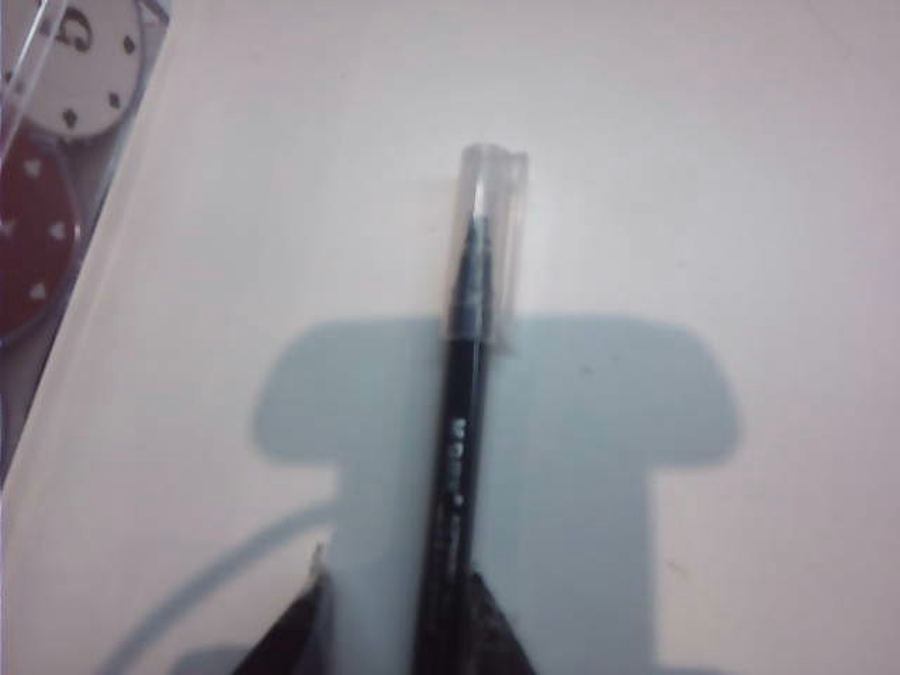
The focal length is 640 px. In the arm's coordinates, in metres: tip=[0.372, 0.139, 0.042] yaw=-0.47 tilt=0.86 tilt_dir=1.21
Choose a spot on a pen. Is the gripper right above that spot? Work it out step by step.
Pen: at (492, 169)
Where the gripper would land: (411, 580)
Offset right in the picture ≈ 0.014 m
Offset up in the picture ≈ 0.074 m
Picture right, in the arm's axes = (cos(yaw), sin(yaw)) = (cos(-0.47), sin(-0.47)) = (0.892, -0.453)
Picture up, in the arm's axes = (-sin(yaw), cos(yaw)) = (0.453, 0.892)
Move = offset right × picture right + offset up × picture up = 0.014 × (0.892, -0.453) + 0.074 × (0.453, 0.892) = (0.046, 0.060) m
Target = tip + move = (0.372, 0.139) + (0.046, 0.060) = (0.418, 0.199) m
Length of the move = √(0.046² + 0.060²) = 0.076 m
Lined up (within 0.02 m)? 0.076 ≥ 0.02, so no
